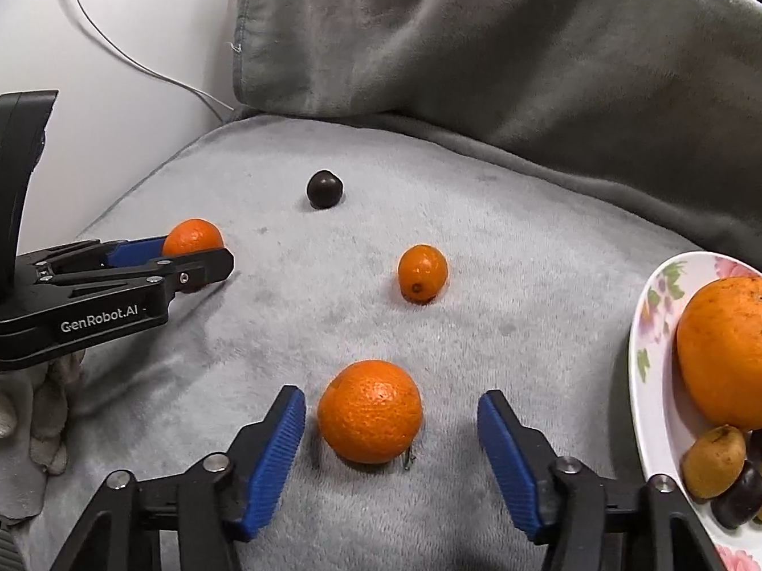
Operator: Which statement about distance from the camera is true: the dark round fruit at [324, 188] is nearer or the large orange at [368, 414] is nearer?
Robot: The large orange is nearer.
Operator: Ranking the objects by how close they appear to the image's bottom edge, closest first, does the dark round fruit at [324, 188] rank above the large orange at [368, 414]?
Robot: No.
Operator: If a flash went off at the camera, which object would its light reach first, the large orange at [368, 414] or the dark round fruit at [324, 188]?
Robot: The large orange.
